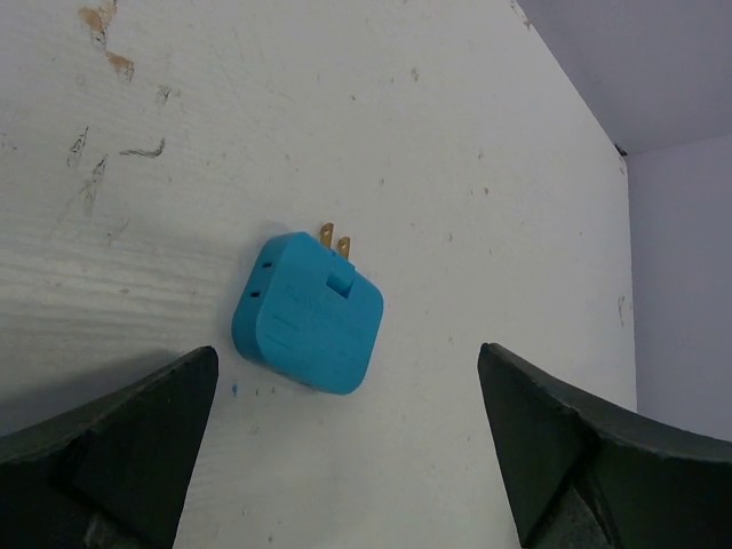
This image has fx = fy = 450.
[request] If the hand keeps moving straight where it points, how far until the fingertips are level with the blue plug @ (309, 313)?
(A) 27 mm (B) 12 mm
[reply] A
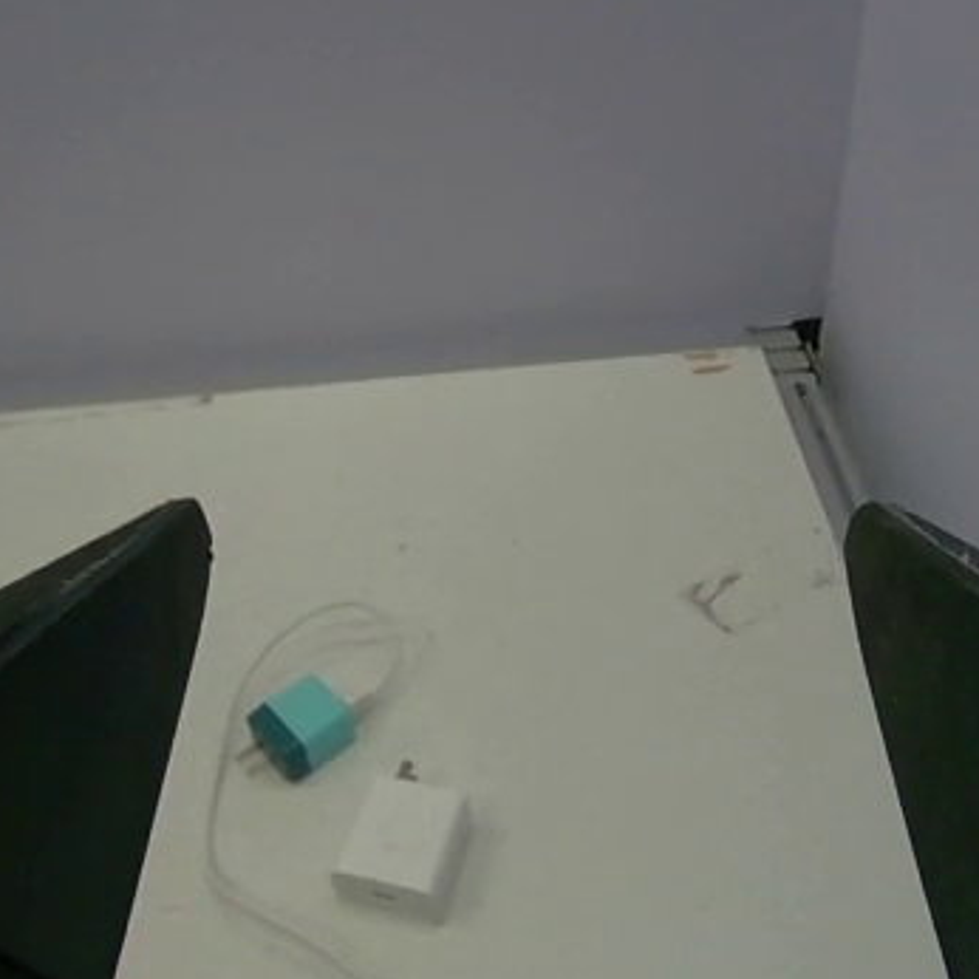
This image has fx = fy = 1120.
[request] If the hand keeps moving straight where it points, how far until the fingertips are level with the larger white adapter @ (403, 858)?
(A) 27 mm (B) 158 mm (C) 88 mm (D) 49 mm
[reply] C
